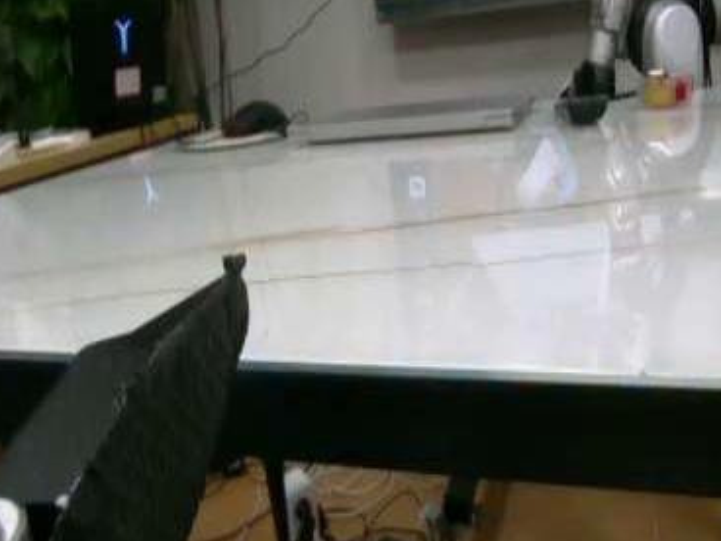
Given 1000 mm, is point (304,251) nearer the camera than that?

Yes.

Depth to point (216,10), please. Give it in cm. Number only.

274.3

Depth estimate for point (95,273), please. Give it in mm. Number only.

479

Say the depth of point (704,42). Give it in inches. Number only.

38.3

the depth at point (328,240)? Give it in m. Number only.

0.460

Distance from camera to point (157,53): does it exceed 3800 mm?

No.

